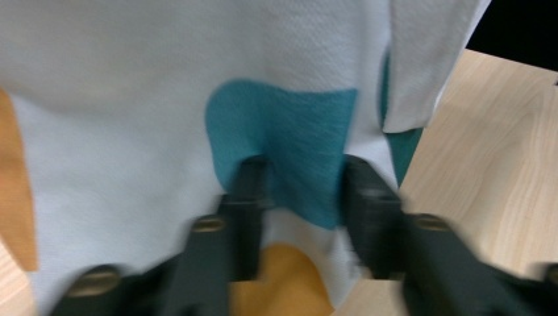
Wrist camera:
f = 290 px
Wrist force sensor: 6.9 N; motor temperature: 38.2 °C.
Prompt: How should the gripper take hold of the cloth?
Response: Pinch a fold gently and lift slowly.

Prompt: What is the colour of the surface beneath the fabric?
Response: The surface is a light wood colour.

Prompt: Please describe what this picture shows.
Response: A dark two-fingered gripper is positioned over a pale cloth with teal and orange patches, which lies on a light wood-grain surface.

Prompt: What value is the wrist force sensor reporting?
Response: The wrist force sensor is reporting 6.9 N.

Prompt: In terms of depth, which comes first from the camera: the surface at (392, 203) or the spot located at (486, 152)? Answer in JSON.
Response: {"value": "surface at (392, 203)"}

